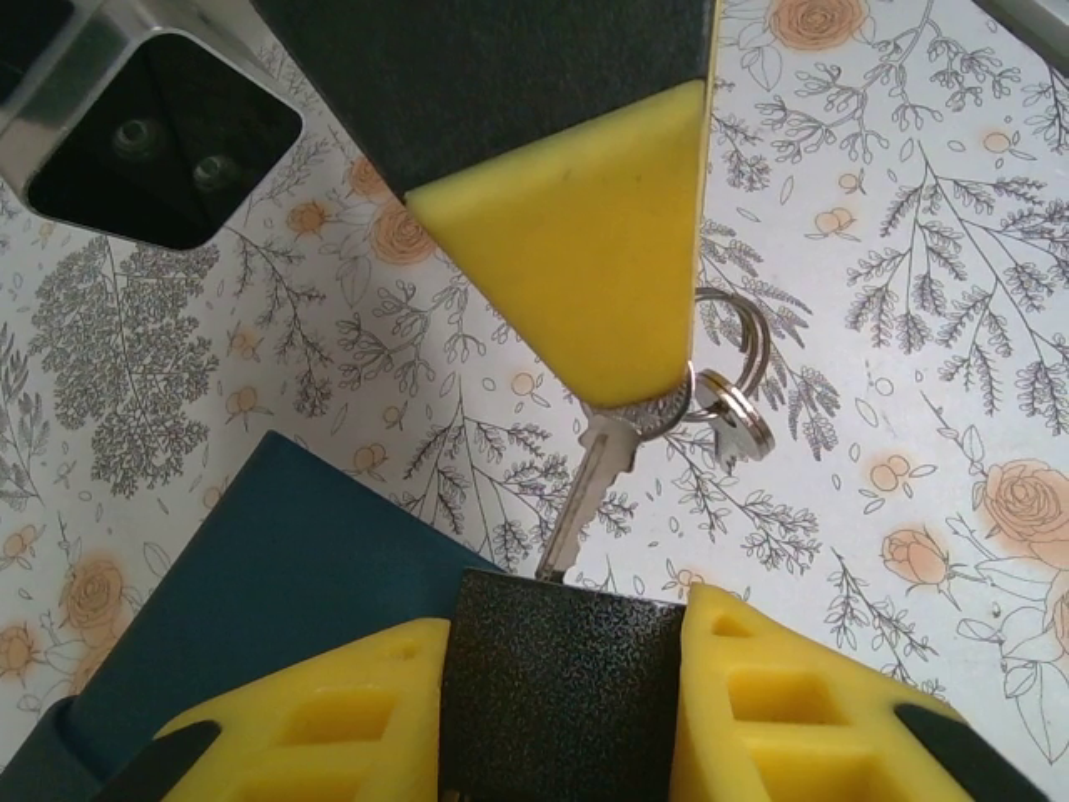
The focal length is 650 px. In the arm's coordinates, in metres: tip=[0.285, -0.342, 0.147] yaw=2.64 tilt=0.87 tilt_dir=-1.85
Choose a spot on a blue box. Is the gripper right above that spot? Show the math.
Blue box: pixel (253, 585)
Spot straight below the gripper: (552, 640)
Offset right in the picture: about -0.053 m
Offset up in the picture: about 0.010 m
Picture right, in the arm's axes = (cos(yaw), sin(yaw)) = (cos(2.64), sin(2.64)) = (-0.877, 0.481)
Picture up, in the arm's axes = (-sin(yaw), cos(yaw)) = (-0.481, -0.877)
Move = offset right * picture right + offset up * picture up = -0.053 * (-0.877, 0.481) + 0.010 * (-0.481, -0.877) = (0.042, -0.034) m
Goal = tip + move = (0.285, -0.342) + (0.042, -0.034) = (0.327, -0.376) m
Distance to move = sqrt(0.042^2 + (-0.034)^2) = 0.054 m
Lined up (within 0.02 m)? 0.054 >= 0.02, so no
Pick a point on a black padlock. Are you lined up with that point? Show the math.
Black padlock: pixel (567, 710)
Spot straight below the gripper: (552, 640)
Offset right in the picture: about 0.004 m
Offset up in the picture: about -0.009 m
Picture right, in the arm's axes = (cos(yaw), sin(yaw)) = (cos(2.64), sin(2.64)) = (-0.877, 0.481)
Picture up, in the arm's axes = (-sin(yaw), cos(yaw)) = (-0.481, -0.877)
Move = offset right * picture right + offset up * picture up = 0.004 * (-0.877, 0.481) + (-0.009) * (-0.481, -0.877) = (0.001, 0.010) m
Goal = tip + move = (0.285, -0.342) + (0.001, 0.010) = (0.286, -0.332) m
Distance to move = sqrt(0.001^2 + 0.010^2) = 0.010 m
Lined up (within 0.02 m)? 0.010 < 0.02, so yes
